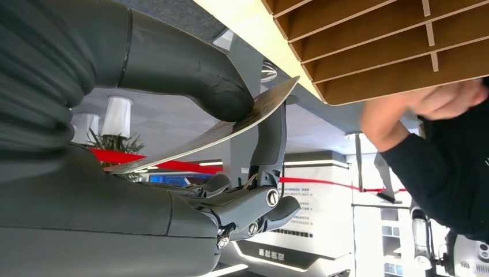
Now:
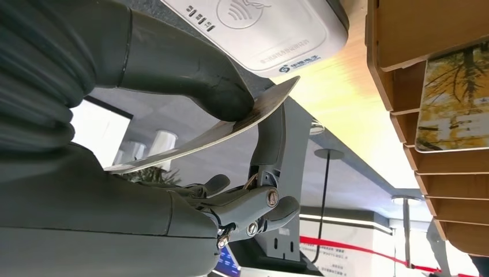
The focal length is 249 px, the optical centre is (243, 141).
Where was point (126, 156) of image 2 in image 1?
[80, 130]
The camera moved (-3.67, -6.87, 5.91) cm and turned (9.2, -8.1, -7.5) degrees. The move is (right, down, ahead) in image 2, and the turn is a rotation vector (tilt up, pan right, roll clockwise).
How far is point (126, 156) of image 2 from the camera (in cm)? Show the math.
In image 1: (80, 130)
Lens distortion: small
Without the rotation = (80, 130) rotated by (-9.2, 8.1, 7.5) degrees = (126, 152)
Disparity in y = 152 − 156 = -4 px, too small to triangulate
Depth by eye ≈ 357.0 cm
